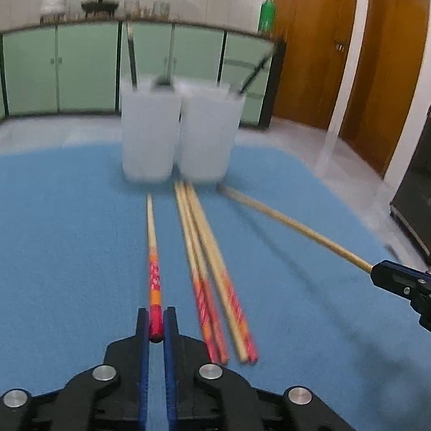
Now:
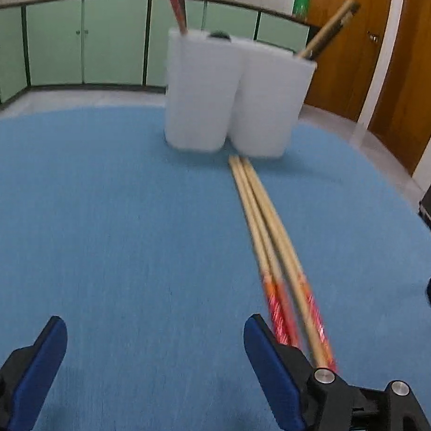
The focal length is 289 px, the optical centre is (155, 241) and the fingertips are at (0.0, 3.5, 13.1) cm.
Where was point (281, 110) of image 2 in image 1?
[218, 141]
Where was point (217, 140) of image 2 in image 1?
[165, 170]
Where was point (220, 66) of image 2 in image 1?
[163, 110]
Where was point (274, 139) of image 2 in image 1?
[213, 165]
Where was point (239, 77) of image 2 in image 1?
[180, 118]
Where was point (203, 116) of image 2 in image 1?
[151, 152]
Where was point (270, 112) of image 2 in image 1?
[208, 143]
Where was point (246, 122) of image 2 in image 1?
[189, 154]
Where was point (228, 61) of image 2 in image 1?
[169, 107]
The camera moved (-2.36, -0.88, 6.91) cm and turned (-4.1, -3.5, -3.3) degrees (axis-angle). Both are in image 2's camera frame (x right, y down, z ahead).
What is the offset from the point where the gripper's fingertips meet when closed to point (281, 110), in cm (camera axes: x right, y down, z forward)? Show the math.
Same point in image 1: (218, 141)
Lens distortion: too large to triangulate
Estimated depth ≈ 25.5 cm
Right of the camera ≈ 13.1 cm
Down from the camera ≈ -13.5 cm
From the fingertips = (right, down, depth) − fingertips = (13.1, -13.5, 25.5) − (0.0, 3.5, 13.1) = (13.1, -17.0, 12.4) cm
Between the fingers? no
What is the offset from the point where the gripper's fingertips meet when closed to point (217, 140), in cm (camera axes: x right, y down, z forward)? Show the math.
Same point in image 1: (165, 170)
Lens distortion: too large to triangulate
Estimated depth ≈ 28.8 cm
Right of the camera ≈ 6.6 cm
Down from the camera ≈ -10.7 cm
From the fingertips = (right, down, depth) − fingertips = (6.6, -10.7, 28.8) − (0.0, 3.5, 13.1) = (6.6, -14.2, 15.7) cm
Between the fingers? no
